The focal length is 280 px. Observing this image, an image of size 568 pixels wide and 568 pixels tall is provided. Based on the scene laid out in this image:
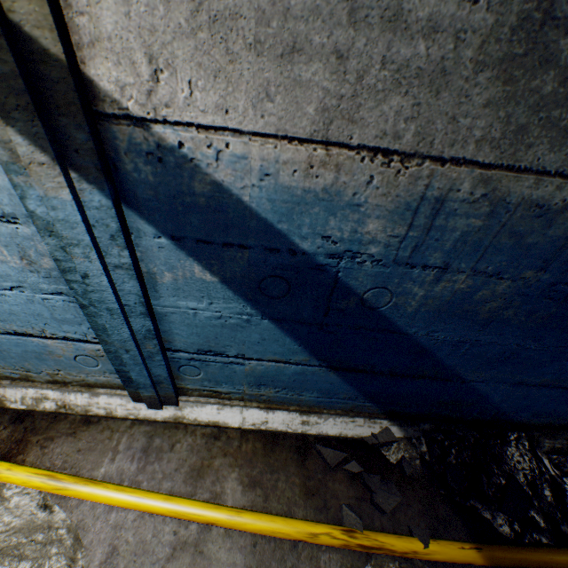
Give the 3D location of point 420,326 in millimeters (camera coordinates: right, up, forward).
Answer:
(543, -168, 1133)

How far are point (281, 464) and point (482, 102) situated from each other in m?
1.76

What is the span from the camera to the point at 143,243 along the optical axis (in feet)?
3.01

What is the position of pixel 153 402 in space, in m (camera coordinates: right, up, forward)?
(-0.73, -0.66, 1.58)

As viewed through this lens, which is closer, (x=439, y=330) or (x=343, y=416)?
(x=439, y=330)

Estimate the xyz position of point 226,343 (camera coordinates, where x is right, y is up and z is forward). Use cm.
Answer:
(-26, -26, 127)

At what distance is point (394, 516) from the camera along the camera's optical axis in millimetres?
1468

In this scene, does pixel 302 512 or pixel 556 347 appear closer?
pixel 556 347

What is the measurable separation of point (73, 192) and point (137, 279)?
1.06 ft

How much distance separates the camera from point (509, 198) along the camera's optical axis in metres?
0.76

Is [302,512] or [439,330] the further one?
[302,512]

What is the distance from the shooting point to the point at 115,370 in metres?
1.40

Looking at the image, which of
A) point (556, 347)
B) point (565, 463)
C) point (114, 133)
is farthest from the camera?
point (565, 463)

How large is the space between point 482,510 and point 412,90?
2.03m

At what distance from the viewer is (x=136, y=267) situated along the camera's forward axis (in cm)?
95

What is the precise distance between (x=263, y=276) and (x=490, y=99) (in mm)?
742

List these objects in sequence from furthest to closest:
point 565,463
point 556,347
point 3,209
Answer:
1. point 565,463
2. point 556,347
3. point 3,209

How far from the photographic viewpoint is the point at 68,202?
76 centimetres

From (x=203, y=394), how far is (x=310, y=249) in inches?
45.4

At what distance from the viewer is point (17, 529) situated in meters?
1.24

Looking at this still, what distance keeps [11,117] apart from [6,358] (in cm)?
136

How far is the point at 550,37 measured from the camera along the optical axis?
546 mm

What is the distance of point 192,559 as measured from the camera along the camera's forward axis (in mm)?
1272
